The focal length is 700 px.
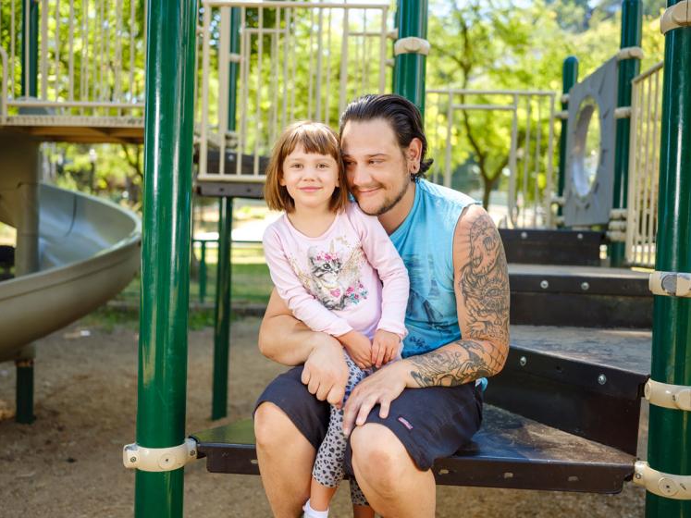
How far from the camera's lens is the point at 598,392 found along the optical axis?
8.01 feet

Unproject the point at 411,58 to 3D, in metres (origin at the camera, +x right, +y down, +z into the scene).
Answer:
(0.29, -0.89, 3.12)

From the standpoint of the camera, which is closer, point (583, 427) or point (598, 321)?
point (583, 427)

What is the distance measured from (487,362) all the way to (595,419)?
0.57 m

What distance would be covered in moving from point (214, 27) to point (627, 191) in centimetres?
744

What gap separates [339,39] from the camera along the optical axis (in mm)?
17125

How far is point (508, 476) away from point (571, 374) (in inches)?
24.7

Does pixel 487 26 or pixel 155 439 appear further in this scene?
pixel 487 26

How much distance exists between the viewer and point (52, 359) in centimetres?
727

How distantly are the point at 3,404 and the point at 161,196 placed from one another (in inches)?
158

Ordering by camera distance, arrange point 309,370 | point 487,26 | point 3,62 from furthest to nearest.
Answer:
point 487,26
point 3,62
point 309,370

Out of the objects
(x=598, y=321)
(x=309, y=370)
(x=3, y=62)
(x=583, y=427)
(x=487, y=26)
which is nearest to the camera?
(x=309, y=370)

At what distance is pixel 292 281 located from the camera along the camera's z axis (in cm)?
221

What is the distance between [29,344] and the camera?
5.02m

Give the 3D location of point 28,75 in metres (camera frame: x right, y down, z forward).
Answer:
(-2.30, -1.33, 5.07)

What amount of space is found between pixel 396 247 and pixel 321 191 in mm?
344

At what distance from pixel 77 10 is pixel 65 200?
3.74m

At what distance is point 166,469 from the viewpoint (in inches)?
83.1

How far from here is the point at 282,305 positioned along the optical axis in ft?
7.63

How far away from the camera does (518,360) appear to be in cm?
279

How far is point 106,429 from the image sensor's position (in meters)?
4.98

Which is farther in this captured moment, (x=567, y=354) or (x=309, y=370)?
(x=567, y=354)

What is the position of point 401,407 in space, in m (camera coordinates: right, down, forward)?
(0.16, 0.42, 1.97)
